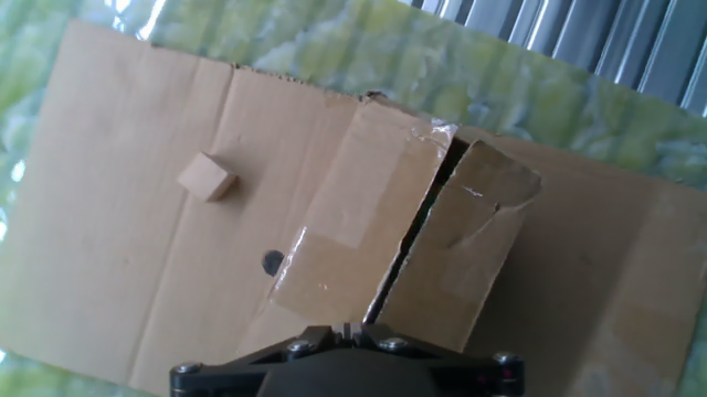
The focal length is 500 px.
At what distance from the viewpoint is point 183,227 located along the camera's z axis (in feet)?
1.329

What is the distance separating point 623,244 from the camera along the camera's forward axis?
40.3cm

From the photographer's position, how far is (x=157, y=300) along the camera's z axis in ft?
1.327

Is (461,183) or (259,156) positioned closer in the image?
(461,183)

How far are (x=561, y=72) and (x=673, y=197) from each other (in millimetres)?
135

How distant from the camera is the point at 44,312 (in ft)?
1.335

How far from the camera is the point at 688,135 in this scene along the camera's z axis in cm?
41.1

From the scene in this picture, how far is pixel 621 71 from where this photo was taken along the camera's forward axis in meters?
0.415

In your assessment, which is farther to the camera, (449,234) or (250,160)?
(250,160)

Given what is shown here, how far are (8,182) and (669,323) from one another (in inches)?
21.73

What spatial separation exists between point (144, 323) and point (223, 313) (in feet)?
0.212

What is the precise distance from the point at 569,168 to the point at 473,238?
0.624 ft

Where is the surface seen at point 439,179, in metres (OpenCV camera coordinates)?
(0.043, -0.008, 0.263)

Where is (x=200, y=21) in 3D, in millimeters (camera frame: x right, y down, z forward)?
(-130, -143, 416)

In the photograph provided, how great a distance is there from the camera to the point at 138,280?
40.5 centimetres

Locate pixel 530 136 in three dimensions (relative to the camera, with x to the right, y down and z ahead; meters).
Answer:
(0.143, -0.048, 0.411)

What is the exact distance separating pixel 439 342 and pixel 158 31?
0.336 metres

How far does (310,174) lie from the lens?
406 millimetres

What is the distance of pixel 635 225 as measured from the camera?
403 millimetres

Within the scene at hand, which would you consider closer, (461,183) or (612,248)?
(461,183)

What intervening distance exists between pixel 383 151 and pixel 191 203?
210 millimetres
